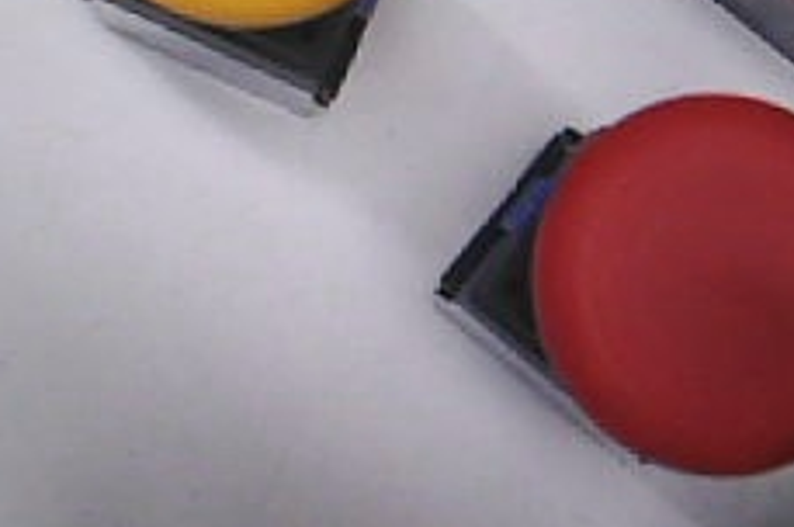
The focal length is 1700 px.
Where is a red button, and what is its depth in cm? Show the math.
Position in the image: (715, 247)
Edges: (717, 98), (717, 473)
Apparent size = 473 − 98 = 375 px
Real size ≈ 3.8 cm
Distance = focal length × real size ÷ apparent size = 1700 × 3.8 ÷ 375 = 17.2 cm
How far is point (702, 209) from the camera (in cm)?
17.2
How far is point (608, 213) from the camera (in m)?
0.171
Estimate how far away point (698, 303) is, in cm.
17.0
